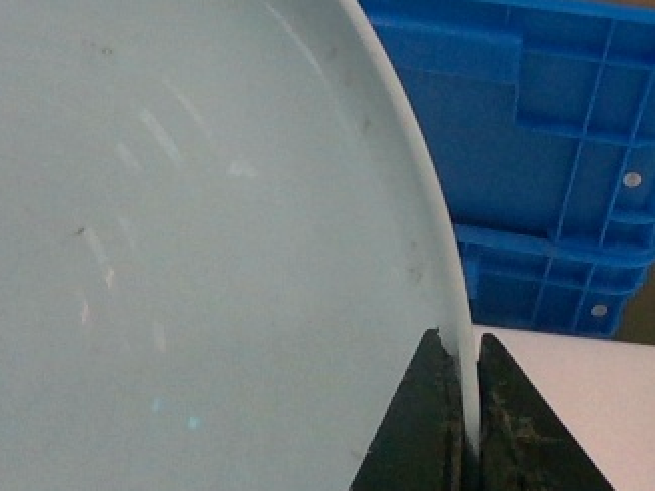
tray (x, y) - [71, 223]
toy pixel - no toy in view
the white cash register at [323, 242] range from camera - white cash register not visible
